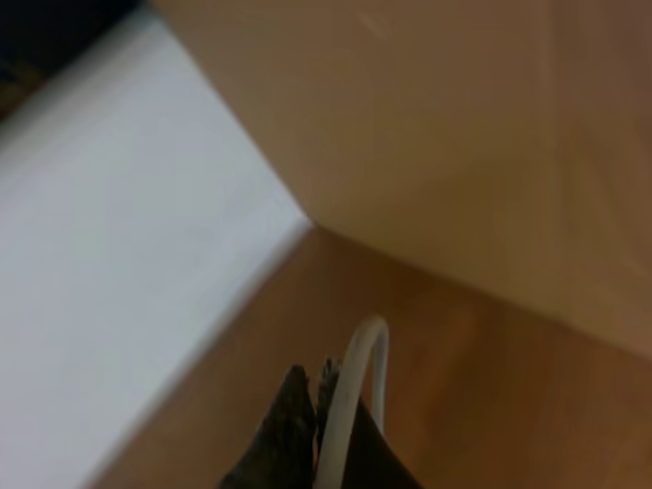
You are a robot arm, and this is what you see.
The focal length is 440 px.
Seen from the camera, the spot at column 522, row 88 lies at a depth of 29.9 centimetres.
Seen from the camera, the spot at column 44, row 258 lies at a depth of 47.2 centimetres.
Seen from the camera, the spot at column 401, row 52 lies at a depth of 33.6 centimetres.
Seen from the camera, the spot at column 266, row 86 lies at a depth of 48.7 centimetres.
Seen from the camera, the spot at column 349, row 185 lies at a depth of 55.6 centimetres.
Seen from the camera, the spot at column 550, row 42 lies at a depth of 26.4 centimetres.
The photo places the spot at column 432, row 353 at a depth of 52.7 centimetres.
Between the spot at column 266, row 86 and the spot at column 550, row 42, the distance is 30.4 centimetres.
